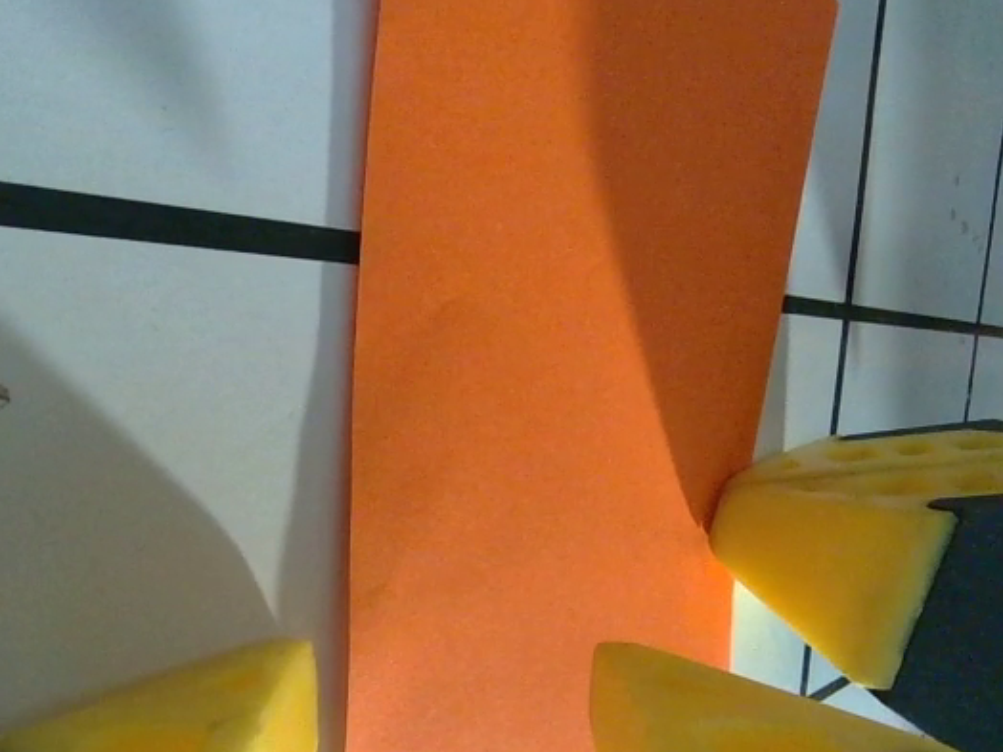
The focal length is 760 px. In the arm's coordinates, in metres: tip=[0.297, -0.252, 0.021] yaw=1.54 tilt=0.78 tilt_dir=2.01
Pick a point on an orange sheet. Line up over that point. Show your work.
Orange sheet: at (594, 106)
Spot straight below the gripper: (393, 645)
Offset right in the picture ≈ 0.037 m
Offset up in the picture ≈ 0.075 m
Picture right, in the arm's axes = (cos(yaw), sin(yaw)) = (cos(1.54), sin(1.54)) = (0.031, 1.000)
Picture up, in the arm's axes = (-sin(yaw), cos(yaw)) = (-1.000, 0.031)
Move = offset right × picture right + offset up × picture up = 0.037 × (0.031, 1.000) + 0.075 × (-1.000, 0.031) = (-0.074, 0.039) m
Target = tip + move = (0.297, -0.252) + (-0.074, 0.039) = (0.223, -0.213) m
Length of the move = √((-0.074)² + 0.039²) = 0.084 m
Lined up to begin with (within 0.02 m)? 0.084 ≥ 0.02, so no
